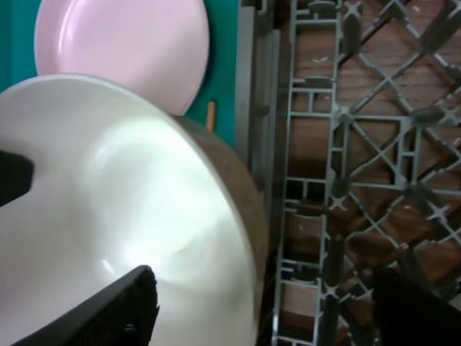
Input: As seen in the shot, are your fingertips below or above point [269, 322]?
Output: above
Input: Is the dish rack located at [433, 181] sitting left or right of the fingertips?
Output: right
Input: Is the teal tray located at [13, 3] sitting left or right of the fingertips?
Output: left
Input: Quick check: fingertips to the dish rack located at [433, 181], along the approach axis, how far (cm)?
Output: roughly 14.1 centimetres
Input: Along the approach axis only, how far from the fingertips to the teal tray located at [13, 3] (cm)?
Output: roughly 30.6 centimetres
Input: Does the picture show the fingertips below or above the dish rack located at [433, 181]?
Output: below
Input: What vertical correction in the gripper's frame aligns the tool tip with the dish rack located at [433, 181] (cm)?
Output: 3.8 centimetres down
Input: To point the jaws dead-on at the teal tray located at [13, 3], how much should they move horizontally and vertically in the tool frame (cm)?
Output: 27.0 centimetres to the left; 8.8 centimetres up
